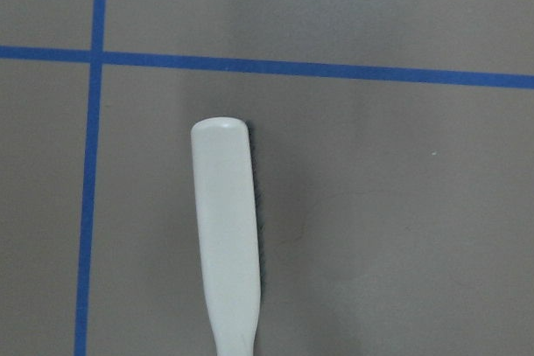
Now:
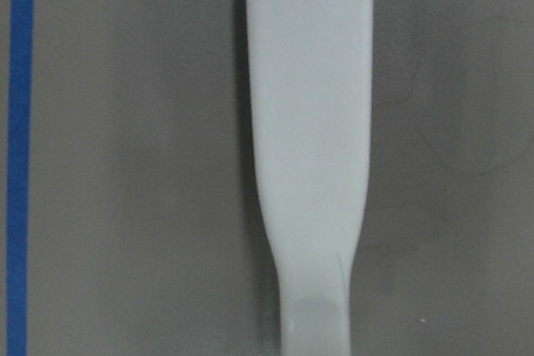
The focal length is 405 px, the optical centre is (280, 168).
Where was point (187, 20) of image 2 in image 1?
[176, 199]
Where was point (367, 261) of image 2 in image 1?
[285, 333]
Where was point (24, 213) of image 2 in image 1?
[86, 308]
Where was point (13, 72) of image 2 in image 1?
[83, 229]
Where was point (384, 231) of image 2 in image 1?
[294, 314]
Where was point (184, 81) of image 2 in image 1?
[175, 231]
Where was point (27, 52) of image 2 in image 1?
[90, 219]
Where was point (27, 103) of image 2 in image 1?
[90, 246]
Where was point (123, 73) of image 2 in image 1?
[142, 228]
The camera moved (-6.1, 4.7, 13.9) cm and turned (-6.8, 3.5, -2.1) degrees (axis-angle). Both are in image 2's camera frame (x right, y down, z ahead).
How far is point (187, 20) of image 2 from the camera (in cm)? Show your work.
Same point in image 1: (176, 199)
Lens distortion: small
With the camera's turn undone = (176, 199) rotated by (6.8, -3.5, 2.1) degrees = (149, 147)
Shift in y = 147 - 20 = 127 px
Pixels from centre = 147 - 168 = -21 px
Depth = (focal length × move down - pixels from centre × move ahead) / shift = (405 × 4.7 - (-21) × 13.9) / 127 = (1903.5 - (-291.9)) / 127 = 2195.4 / 127 = 17.3 cm
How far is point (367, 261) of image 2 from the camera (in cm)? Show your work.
Same point in image 1: (285, 333)
Lens distortion: small
With the camera's turn undone = (285, 333) rotated by (6.8, -3.5, 2.1) degrees = (256, 279)
Shift in x = 256 - 367 = -111 px
Pixels from centre = 256 - 280 = -24 px
Depth = (focal length × move right - pixels from centre × move ahead) / shift = (405 × (-6.1) - (-24) × 13.9) / (-111) = (-2470.5 - (-333.6)) / (-111) = -2136.9 / (-111) = 19.3 cm
